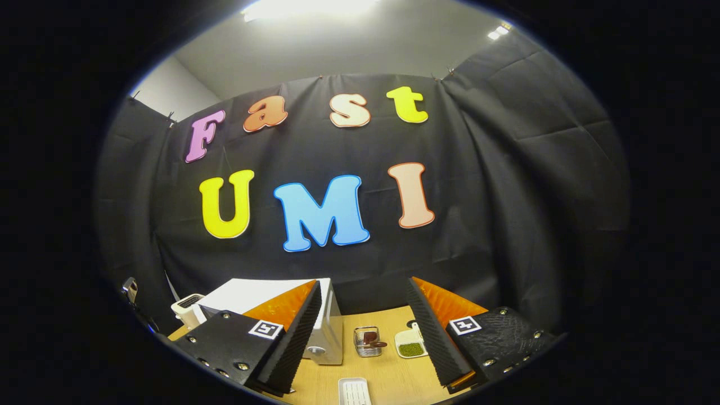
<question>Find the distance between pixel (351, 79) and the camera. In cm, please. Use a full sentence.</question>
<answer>From the lens, pixel (351, 79) is about 75.1cm away.</answer>
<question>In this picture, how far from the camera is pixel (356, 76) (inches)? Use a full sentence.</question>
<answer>The range from the camera to pixel (356, 76) is 29.8in.</answer>
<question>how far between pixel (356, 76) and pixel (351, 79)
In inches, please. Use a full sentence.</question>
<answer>Measured point to point, pixel (356, 76) and pixel (351, 79) are 1.8in apart.</answer>
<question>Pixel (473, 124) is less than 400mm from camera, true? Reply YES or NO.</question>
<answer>NO</answer>
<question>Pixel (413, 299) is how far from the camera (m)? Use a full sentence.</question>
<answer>From the viewpoint of this photo, pixel (413, 299) is 0.121m away.</answer>
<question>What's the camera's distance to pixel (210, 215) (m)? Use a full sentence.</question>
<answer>From where the picture was taken, pixel (210, 215) is about 0.563m away.</answer>
